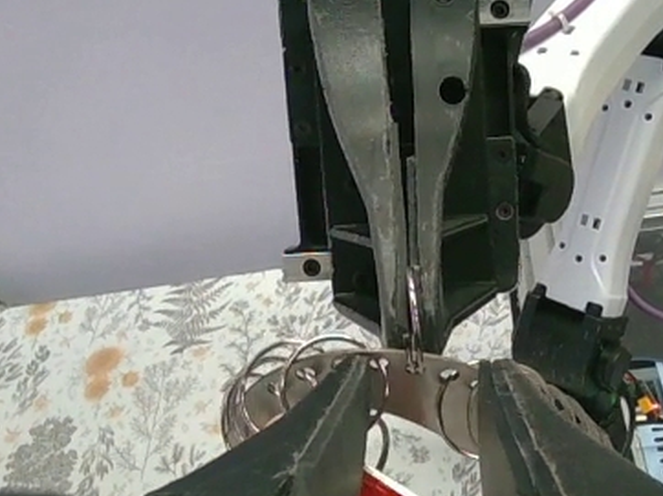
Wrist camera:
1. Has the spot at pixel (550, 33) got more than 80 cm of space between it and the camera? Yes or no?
No
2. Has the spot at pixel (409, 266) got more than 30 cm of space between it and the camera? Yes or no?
No
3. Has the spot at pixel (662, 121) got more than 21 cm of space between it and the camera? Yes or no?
Yes
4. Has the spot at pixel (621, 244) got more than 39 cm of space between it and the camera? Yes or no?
Yes
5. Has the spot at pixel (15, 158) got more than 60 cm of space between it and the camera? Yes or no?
Yes
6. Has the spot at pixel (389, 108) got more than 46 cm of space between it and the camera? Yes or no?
No
